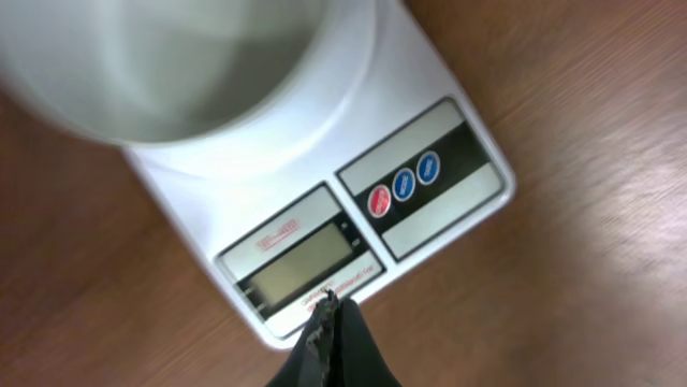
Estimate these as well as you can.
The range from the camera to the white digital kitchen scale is 7 inches.
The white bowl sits 6 inches from the camera.
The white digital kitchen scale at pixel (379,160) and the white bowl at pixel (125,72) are 5 inches apart.
